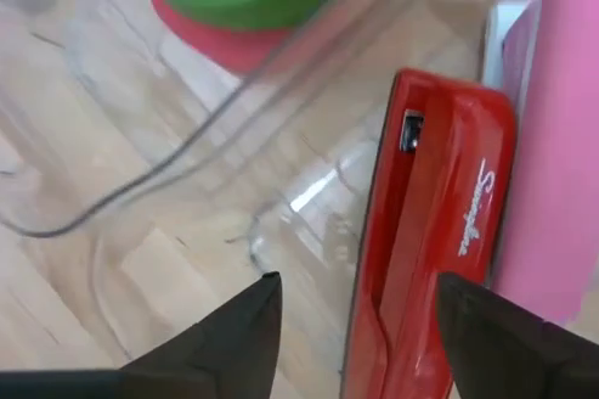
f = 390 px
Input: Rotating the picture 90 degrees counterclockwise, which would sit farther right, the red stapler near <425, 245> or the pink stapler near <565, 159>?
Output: the red stapler
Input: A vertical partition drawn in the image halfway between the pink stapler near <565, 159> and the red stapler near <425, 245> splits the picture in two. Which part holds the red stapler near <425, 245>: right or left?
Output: left
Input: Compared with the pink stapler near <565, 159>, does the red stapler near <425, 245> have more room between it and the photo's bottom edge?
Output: no
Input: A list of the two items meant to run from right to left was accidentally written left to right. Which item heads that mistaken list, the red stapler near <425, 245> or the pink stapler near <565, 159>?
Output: the red stapler
